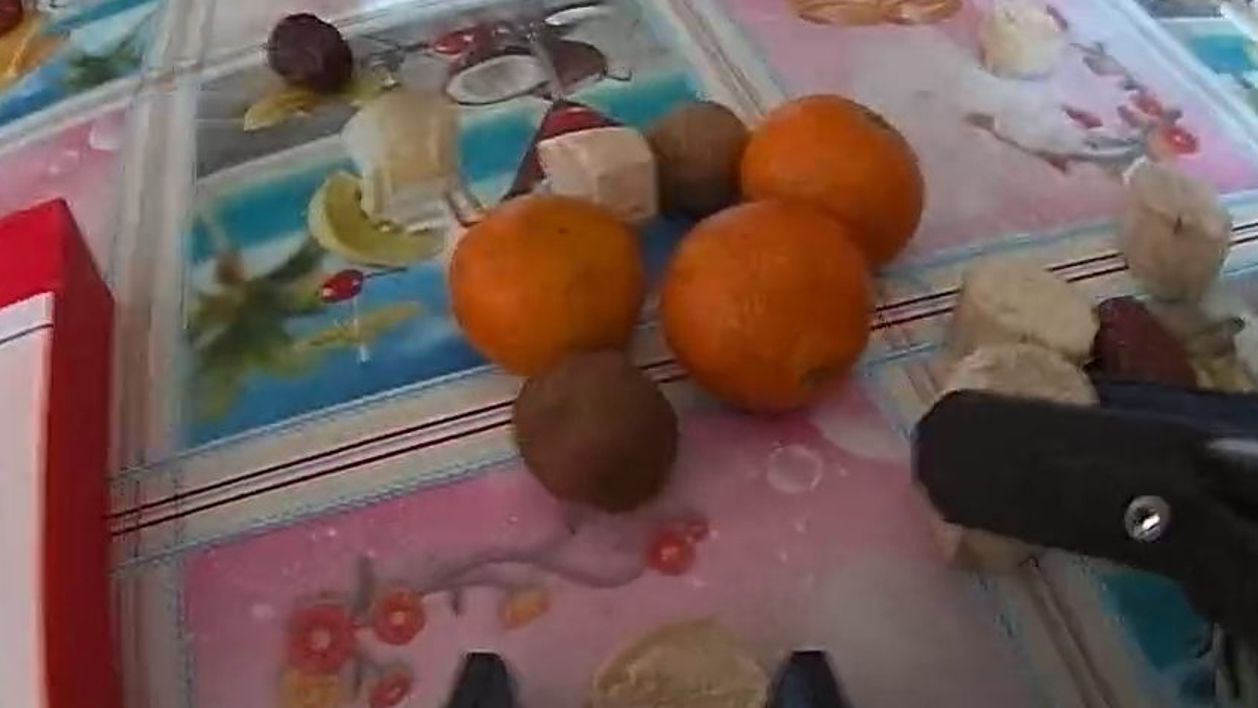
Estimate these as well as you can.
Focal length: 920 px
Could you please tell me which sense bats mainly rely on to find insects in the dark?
Many bats use their hearing, listening for the echoes of their own calls.
In this picture, how far from the camera is the brown kiwi at (595, 427)?
132 millimetres
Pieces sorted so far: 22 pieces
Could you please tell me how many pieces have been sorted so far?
22 pieces
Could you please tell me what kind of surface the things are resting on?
A colourful, patterned tablecloth
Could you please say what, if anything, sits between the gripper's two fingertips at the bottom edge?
A pale tan, rounded piece
For a two-finger grasp, how wide is the brown kiwi at (595, 427)?
23 millimetres
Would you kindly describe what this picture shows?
Three orange citrus fruits, round brown fruits, pale chunky pieces and a few dark red items are spread over a colourful printed tablecloth, with a red and white box at the left and black gripper parts in view.
